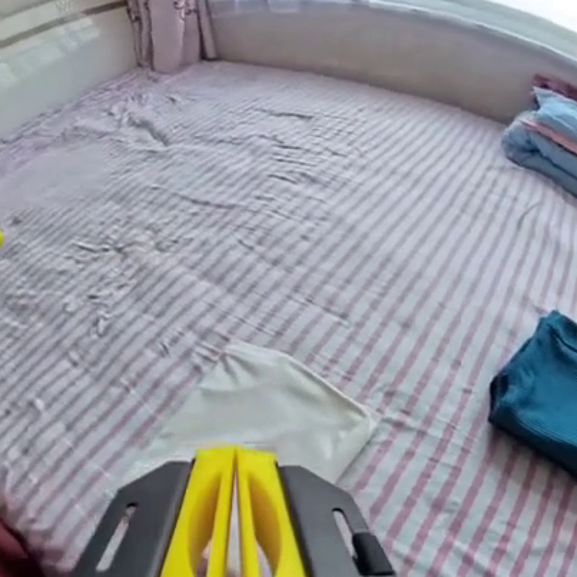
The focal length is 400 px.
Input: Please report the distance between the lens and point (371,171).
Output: approx. 118.0 cm
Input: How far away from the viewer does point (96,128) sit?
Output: approx. 154.3 cm
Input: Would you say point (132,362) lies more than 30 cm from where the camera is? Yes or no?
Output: yes
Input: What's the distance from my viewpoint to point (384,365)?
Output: approx. 67.0 cm
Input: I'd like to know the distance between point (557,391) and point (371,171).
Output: approx. 79.4 cm
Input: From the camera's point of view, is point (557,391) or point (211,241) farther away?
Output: point (211,241)
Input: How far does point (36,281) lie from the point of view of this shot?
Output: approx. 86.8 cm
